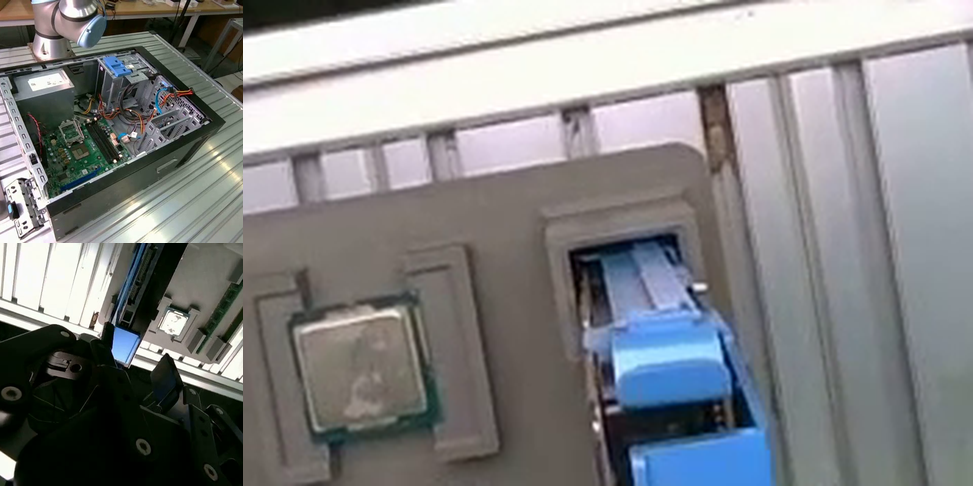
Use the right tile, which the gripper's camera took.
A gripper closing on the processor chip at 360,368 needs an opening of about 3.6cm.
